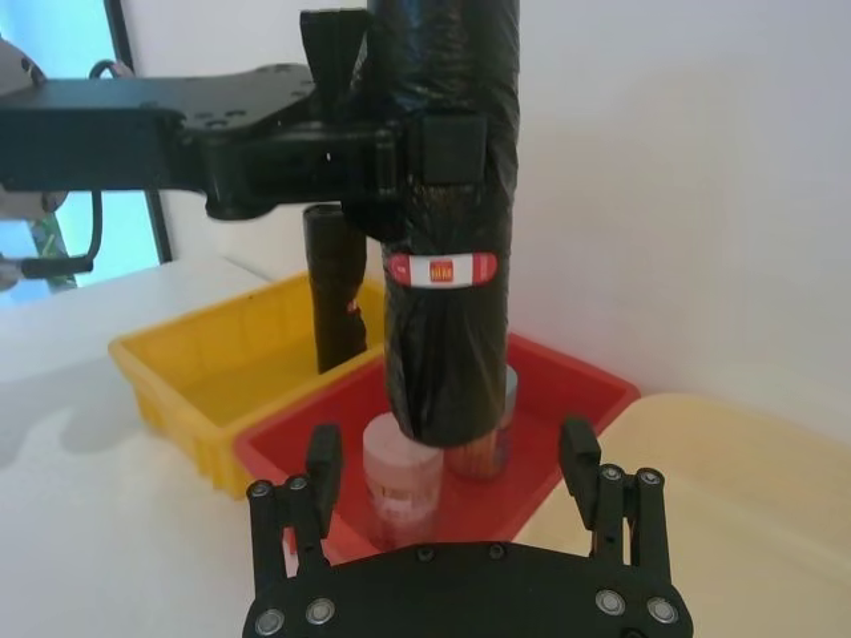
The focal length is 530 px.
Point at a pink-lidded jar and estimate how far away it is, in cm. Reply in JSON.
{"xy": [403, 471], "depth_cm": 30.1}
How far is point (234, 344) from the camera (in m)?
0.515
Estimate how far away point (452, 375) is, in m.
0.184
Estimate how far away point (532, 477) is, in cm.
40.1
